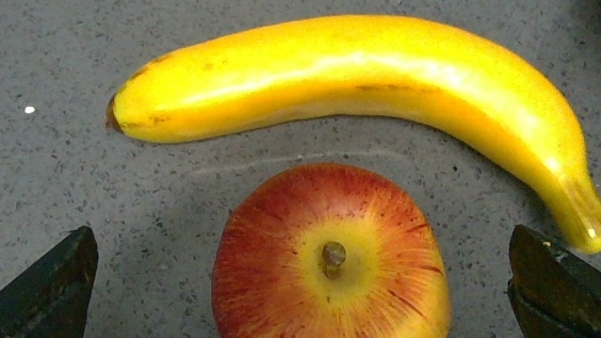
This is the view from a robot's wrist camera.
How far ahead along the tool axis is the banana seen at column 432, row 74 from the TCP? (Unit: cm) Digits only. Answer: 9.6
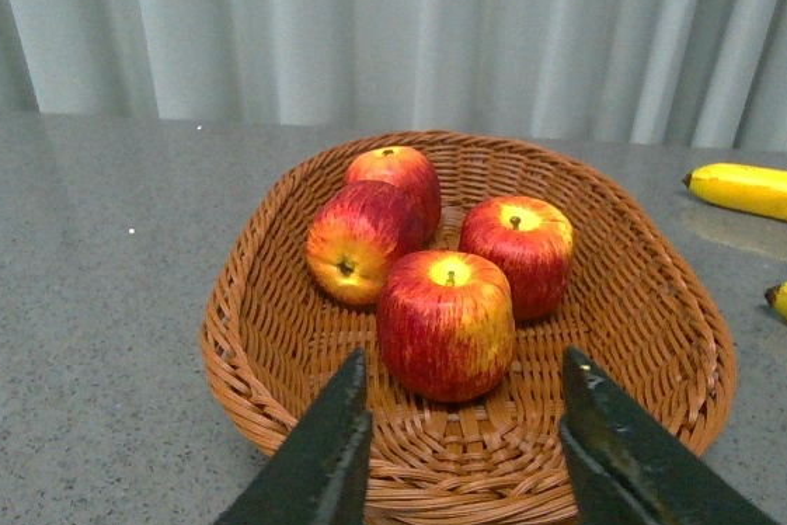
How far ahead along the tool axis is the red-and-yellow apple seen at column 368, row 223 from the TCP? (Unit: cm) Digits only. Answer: 19.4
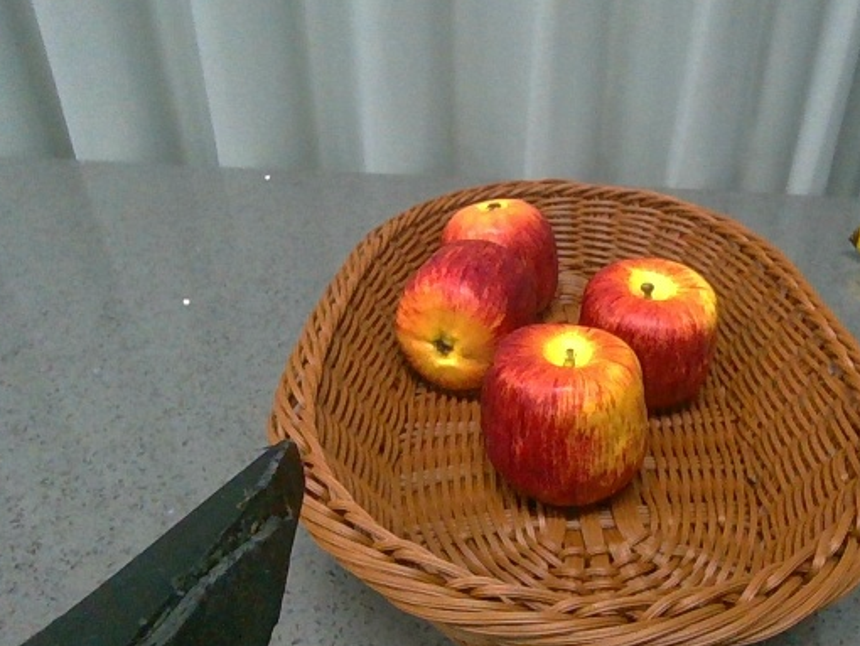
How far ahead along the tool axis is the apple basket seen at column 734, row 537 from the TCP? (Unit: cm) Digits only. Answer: 10.7
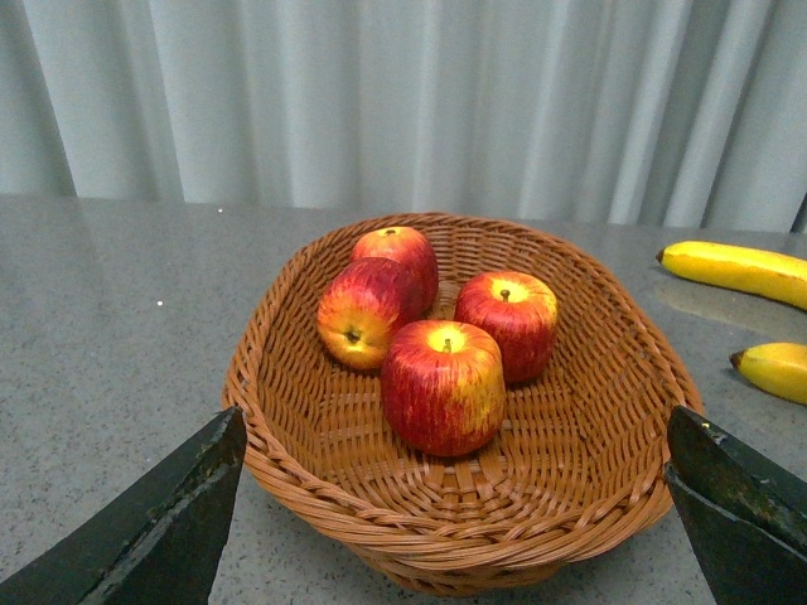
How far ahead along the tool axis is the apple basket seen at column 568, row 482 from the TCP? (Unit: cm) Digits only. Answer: 10.5
